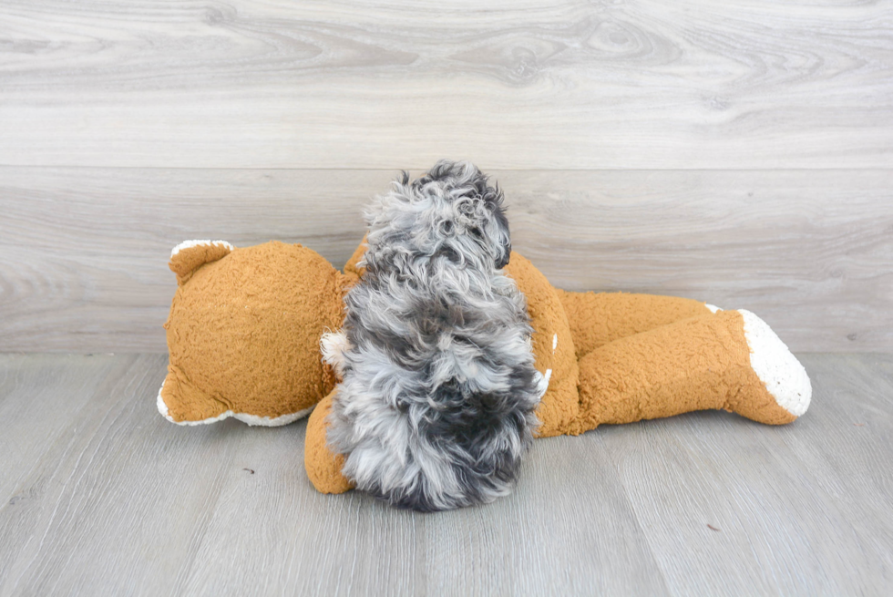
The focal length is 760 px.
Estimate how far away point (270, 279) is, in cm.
67.5
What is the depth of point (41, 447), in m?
0.695
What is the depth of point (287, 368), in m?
0.673
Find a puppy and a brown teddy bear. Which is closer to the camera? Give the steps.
Puppy: pixel (434, 349), depth ≈ 57.7 cm
Brown teddy bear: pixel (572, 345), depth ≈ 73.6 cm
Comparison: 57.7 < 73.6
Closer: puppy
